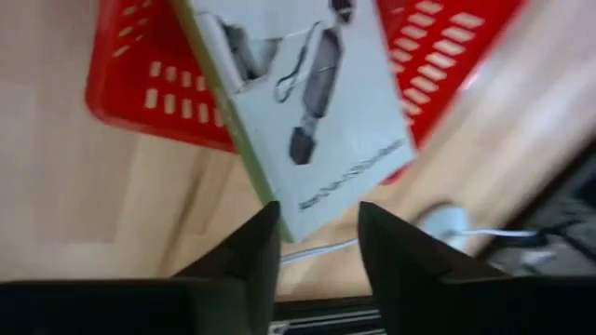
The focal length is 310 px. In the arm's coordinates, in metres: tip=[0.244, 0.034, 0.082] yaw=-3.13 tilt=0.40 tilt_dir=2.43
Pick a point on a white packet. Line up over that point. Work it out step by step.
White packet: at (298, 102)
Spot straight below the gripper: (305, 179)
Error right in the image ≈ 0.001 m
Error up in the image ≈ 0.028 m
Image right, in the arm's axes = (cos(yaw), sin(yaw)) = (cos(-3.13), sin(-3.13)) = (-1.000, -0.012)
Image up, in the arm's axes = (-sin(yaw), cos(yaw)) = (0.012, -1.000)
Move = error right * image right + error up * image up = 0.001 * (-1.000, -0.012) + 0.028 * (0.012, -1.000) = (-0.001, -0.028) m
Target = tip + move = (0.244, 0.034) + (-0.001, -0.028) = (0.243, 0.006) m
Distance to move = sqrt((-0.001)^2 + (-0.028)^2) = 0.028 m
Already lined up (within 0.02 m)? 0.028 >= 0.02, so no
